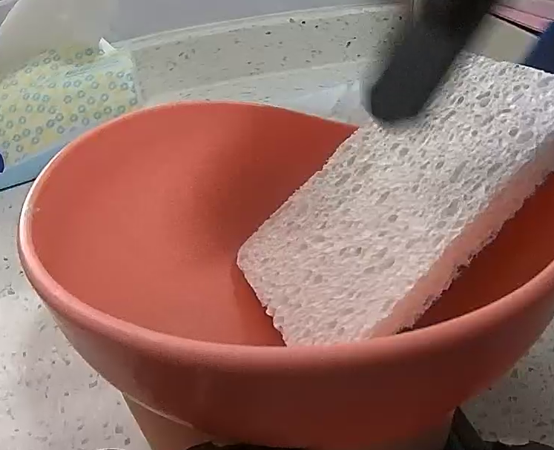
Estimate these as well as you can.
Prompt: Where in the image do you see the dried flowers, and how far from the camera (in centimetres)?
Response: I'd need a view that shows the dried flowers, and this one doesn't.

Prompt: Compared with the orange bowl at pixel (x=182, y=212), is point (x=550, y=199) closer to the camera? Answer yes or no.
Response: Yes.

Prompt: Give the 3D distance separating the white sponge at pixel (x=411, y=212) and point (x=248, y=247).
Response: Around 6.6 cm.

